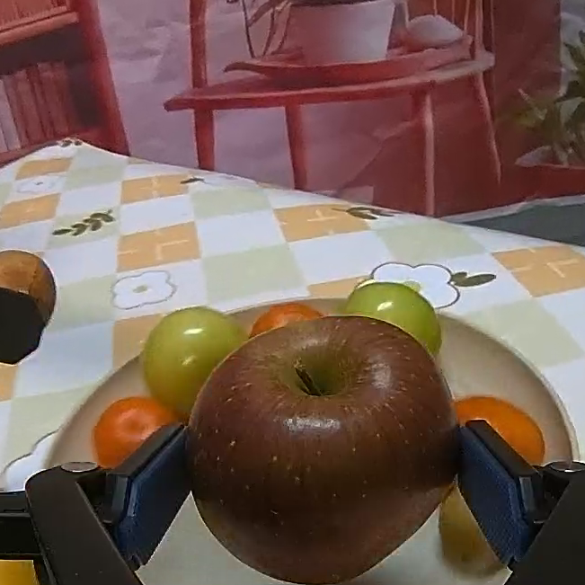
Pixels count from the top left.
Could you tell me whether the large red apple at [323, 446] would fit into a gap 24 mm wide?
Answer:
no
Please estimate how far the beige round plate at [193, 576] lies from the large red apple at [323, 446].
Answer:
129 mm
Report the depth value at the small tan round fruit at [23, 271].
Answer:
176 mm
